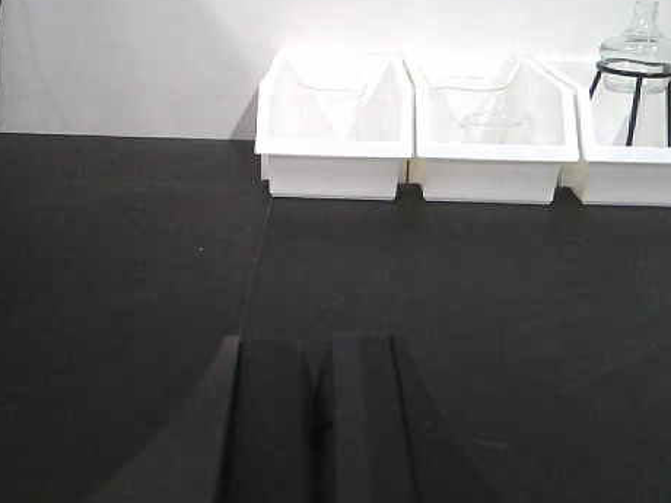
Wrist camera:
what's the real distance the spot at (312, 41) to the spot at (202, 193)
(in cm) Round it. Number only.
26

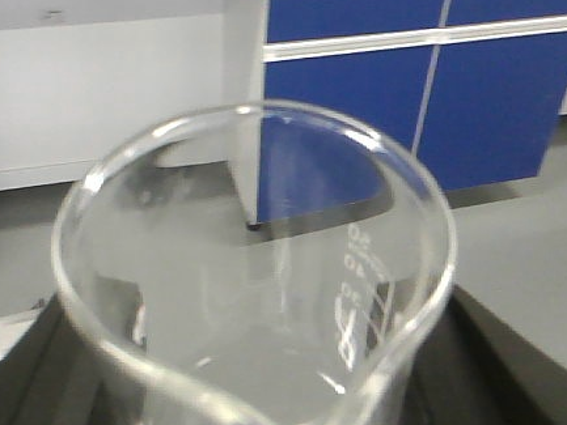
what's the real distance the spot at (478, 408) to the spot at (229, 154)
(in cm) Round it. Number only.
7

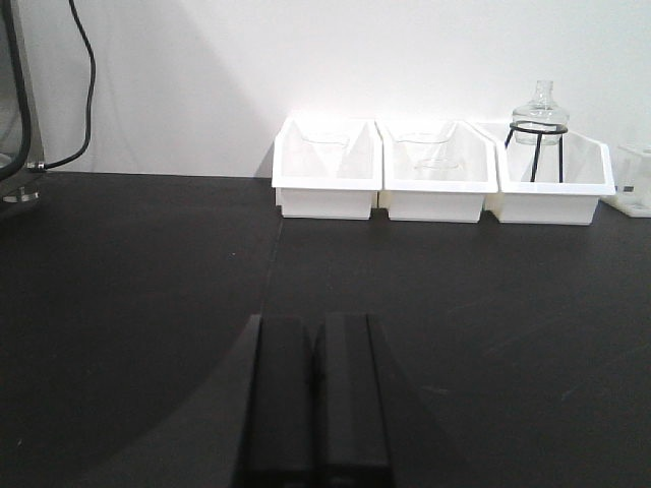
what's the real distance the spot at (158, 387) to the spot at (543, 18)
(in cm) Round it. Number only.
79

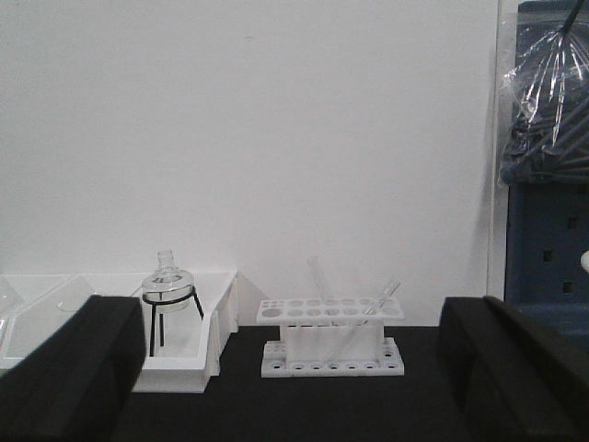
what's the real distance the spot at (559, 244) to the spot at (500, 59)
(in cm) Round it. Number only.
31

